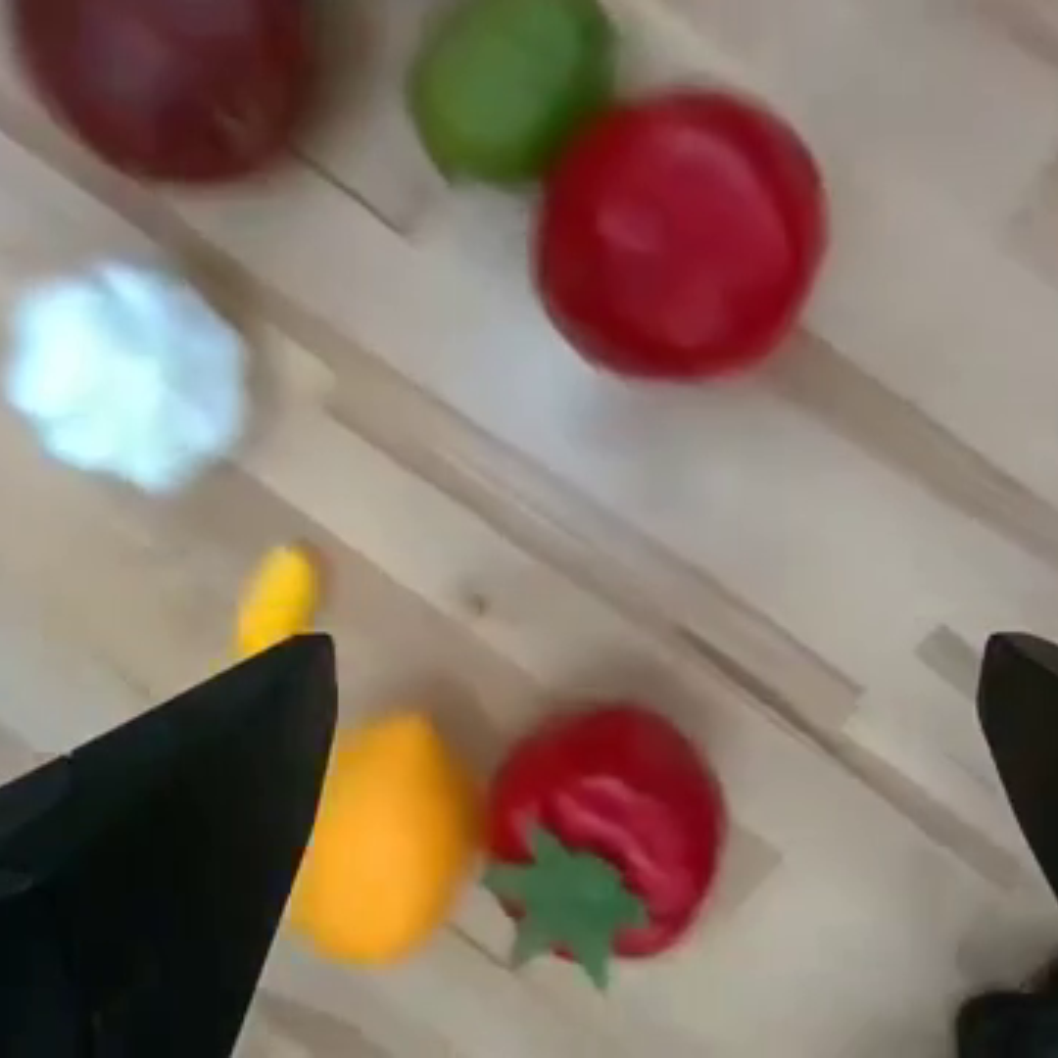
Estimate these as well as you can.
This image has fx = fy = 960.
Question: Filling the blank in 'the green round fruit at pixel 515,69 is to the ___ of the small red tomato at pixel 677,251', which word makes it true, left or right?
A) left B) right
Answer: A

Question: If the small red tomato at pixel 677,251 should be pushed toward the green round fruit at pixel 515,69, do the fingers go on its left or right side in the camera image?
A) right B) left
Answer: A

